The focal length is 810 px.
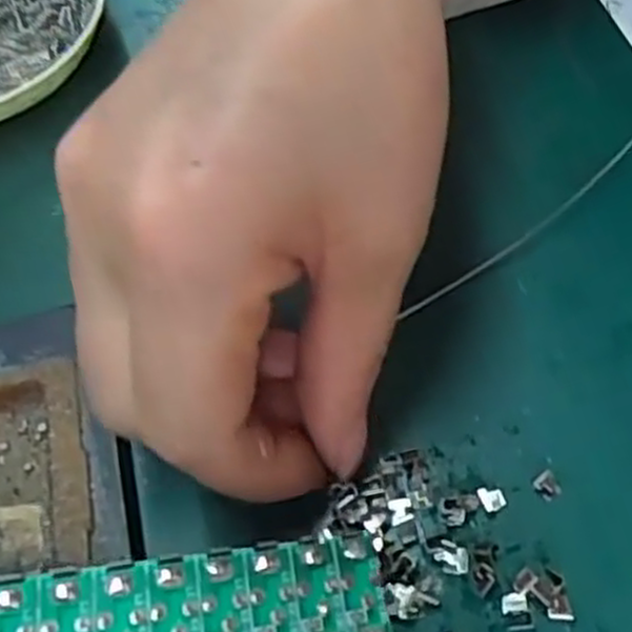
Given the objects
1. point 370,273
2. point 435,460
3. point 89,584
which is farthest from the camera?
point 435,460

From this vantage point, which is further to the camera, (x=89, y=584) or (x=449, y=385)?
(x=449, y=385)

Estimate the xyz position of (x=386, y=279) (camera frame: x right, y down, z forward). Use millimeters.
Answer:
(15, -8, 166)

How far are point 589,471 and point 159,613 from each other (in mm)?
103

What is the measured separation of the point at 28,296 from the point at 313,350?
10.1cm

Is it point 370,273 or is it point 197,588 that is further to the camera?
point 370,273

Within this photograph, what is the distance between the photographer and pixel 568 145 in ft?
0.773

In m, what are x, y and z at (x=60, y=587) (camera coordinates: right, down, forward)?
(-0.039, 0.042, 0.137)

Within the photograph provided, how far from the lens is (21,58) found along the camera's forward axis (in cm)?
27.8

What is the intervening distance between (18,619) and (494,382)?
117 mm

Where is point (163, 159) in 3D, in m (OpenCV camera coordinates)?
(-0.026, -0.027, 0.139)

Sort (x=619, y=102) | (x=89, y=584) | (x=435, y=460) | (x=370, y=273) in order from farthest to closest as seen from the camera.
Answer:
(x=619, y=102)
(x=435, y=460)
(x=370, y=273)
(x=89, y=584)

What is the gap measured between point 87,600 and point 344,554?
43 mm

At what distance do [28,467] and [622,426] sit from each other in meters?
0.142

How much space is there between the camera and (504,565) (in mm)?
181

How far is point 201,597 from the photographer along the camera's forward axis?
142 mm

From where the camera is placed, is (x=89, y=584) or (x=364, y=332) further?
(x=364, y=332)

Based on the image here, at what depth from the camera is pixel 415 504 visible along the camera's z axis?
18.9 cm

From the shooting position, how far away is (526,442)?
0.194m

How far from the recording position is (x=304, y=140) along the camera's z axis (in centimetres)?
14.4

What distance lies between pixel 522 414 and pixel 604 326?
3.4cm

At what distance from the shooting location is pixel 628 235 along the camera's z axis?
219mm

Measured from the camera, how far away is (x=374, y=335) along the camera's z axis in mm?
172
